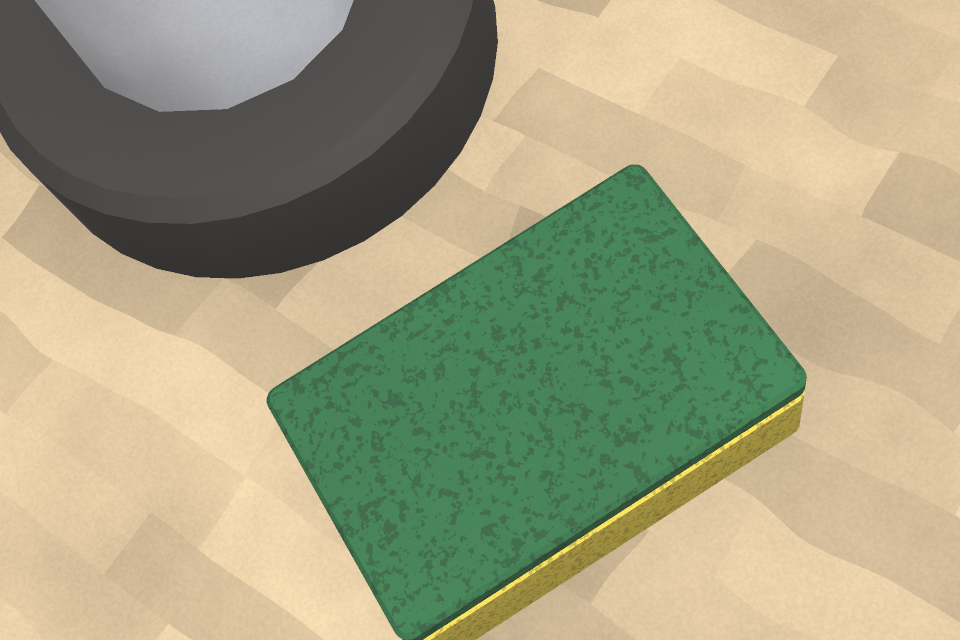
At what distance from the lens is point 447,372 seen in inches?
9.66

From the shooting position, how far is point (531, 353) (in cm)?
24.4

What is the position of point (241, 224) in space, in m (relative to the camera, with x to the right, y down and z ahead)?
(-0.049, -0.019, 0.267)

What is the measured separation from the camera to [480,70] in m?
0.288

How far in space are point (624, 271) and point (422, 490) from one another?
56mm

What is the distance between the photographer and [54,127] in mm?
276

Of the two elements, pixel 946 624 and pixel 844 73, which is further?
pixel 844 73

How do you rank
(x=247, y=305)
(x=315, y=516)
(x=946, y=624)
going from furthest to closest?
(x=247, y=305) > (x=315, y=516) > (x=946, y=624)

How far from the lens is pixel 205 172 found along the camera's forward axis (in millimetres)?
265

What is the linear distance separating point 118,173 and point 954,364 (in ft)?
0.567

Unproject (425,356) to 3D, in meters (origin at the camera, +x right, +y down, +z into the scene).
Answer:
(-0.010, 0.007, 0.247)

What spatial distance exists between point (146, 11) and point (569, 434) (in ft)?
0.359

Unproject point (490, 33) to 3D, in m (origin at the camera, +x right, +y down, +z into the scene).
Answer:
(0.002, -0.064, 0.294)

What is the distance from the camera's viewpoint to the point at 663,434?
23.3cm

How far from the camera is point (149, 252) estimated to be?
0.285 metres

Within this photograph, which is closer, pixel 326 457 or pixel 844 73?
pixel 326 457

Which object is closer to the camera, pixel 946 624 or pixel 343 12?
pixel 946 624

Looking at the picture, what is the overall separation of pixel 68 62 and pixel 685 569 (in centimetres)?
16.8

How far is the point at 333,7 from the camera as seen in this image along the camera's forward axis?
26.6 centimetres

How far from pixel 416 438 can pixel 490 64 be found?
97mm

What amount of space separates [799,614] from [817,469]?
0.093 feet

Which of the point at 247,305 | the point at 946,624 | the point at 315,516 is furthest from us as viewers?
the point at 247,305

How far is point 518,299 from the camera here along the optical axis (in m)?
0.249
